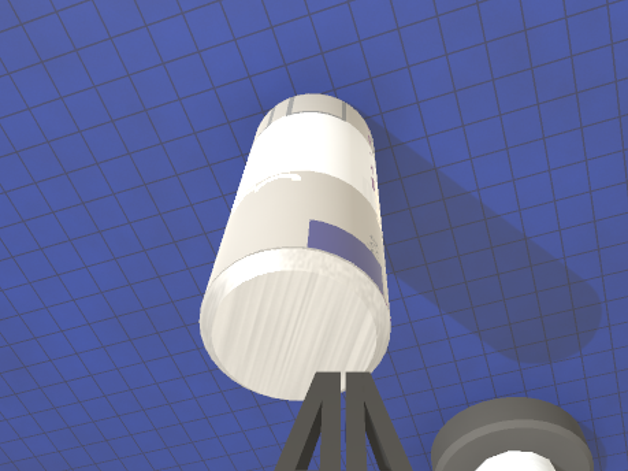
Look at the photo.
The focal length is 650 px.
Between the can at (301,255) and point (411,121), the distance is 138 mm.
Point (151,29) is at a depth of 270 mm.
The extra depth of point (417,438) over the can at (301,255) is 215 mm.
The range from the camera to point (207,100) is 285 mm.
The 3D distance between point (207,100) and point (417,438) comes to 230 mm.
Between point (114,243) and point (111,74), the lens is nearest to point (111,74).
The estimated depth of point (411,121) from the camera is 285 mm.
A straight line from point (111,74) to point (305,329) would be 164 mm long.
